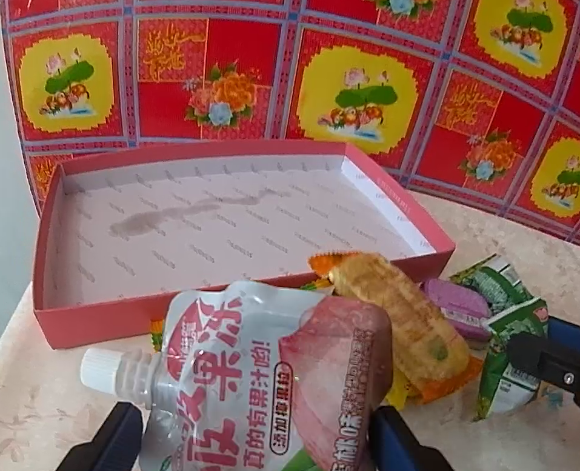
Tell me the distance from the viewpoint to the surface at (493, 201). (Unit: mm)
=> 410 millimeters
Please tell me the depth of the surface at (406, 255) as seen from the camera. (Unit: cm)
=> 29.2 centimeters
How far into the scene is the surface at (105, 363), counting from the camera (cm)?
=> 10.3 centimeters
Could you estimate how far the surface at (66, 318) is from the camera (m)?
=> 0.156 meters
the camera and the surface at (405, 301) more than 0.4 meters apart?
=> no
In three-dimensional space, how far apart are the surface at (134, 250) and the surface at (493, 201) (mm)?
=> 400 millimeters
